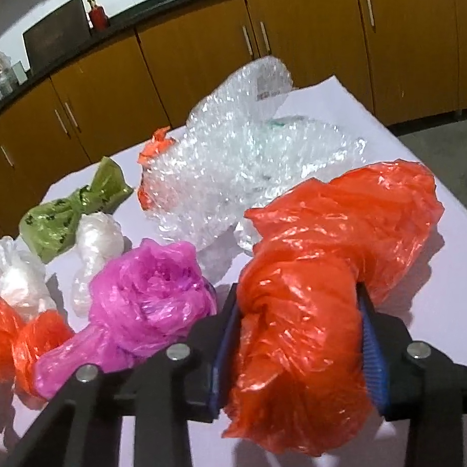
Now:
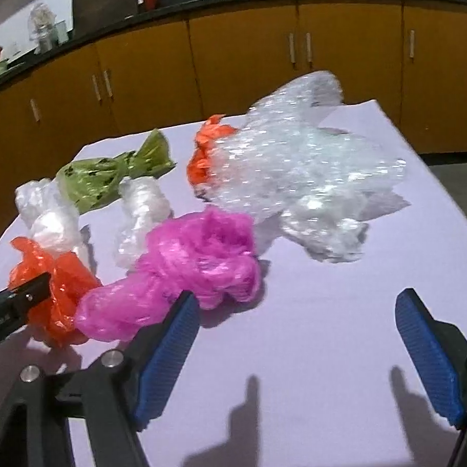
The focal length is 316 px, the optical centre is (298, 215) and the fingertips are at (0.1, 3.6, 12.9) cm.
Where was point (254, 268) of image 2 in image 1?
[207, 300]
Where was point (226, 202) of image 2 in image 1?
[164, 230]
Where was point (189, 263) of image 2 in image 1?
[131, 311]
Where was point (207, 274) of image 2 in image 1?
[152, 320]
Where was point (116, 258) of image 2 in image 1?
[74, 309]
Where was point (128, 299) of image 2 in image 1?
[79, 359]
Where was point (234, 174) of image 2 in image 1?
[169, 197]
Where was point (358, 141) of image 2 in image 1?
[310, 127]
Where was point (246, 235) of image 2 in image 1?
[189, 267]
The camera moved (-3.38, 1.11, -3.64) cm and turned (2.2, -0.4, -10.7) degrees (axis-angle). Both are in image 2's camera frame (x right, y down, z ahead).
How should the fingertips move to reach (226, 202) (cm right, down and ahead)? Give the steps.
In image 1: (164, 230)
Lens distortion: too large to triangulate
Estimated depth ≈ 24.1 cm
Right of the camera ≈ -5.7 cm
Down from the camera ≈ -1.0 cm
Offset = (right, down, depth) − fingertips = (-5.7, -1.0, 24.1) − (0.1, 3.6, 12.9) = (-5.8, -4.6, 11.2) cm
Between the fingers? no
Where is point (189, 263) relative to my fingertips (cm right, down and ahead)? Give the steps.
In image 1: (131, 311)
Lens distortion: too large to triangulate
Estimated depth ≈ 18.7 cm
Right of the camera ≈ -6.8 cm
Down from the camera ≈ 3.0 cm
Offset = (right, down, depth) − fingertips = (-6.8, 3.0, 18.7) − (0.1, 3.6, 12.9) = (-6.9, -0.6, 5.8) cm
Between the fingers? no
